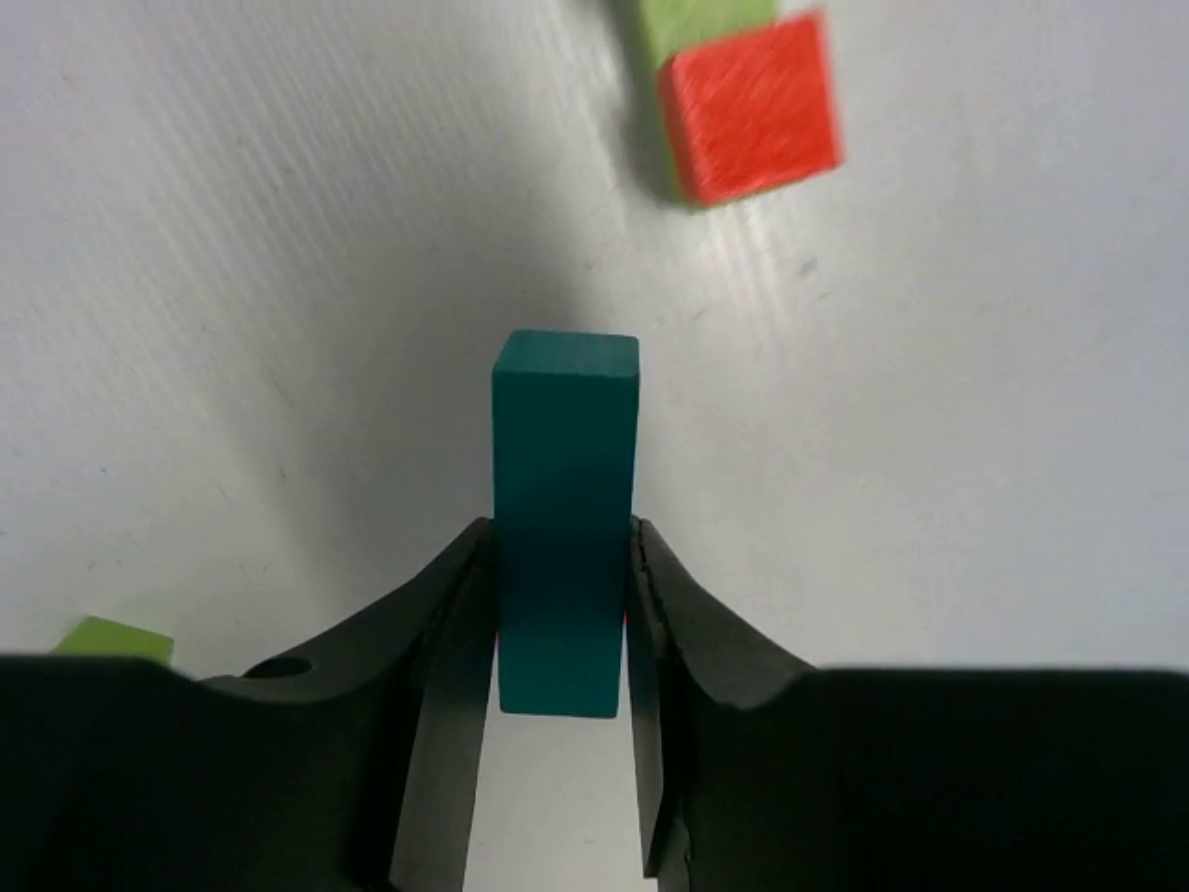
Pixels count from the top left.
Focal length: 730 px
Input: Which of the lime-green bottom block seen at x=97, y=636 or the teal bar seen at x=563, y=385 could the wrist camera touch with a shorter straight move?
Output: The teal bar
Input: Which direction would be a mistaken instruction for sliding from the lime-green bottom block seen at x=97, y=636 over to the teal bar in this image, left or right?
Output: Left
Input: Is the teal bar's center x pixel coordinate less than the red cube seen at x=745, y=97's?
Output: Yes
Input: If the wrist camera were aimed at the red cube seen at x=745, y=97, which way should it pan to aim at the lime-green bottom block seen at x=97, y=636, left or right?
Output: Left
